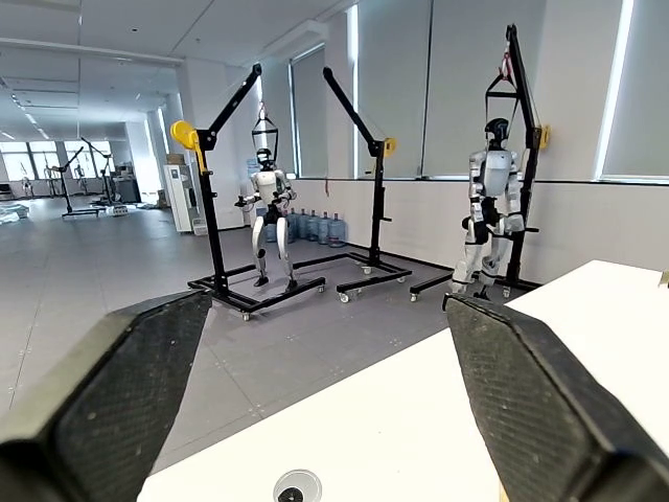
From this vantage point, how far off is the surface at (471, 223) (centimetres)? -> 194.5 centimetres
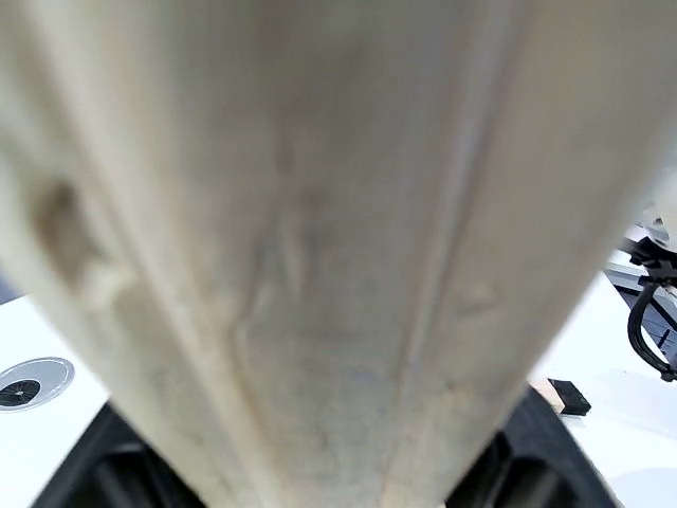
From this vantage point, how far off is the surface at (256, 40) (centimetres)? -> 5.8 centimetres
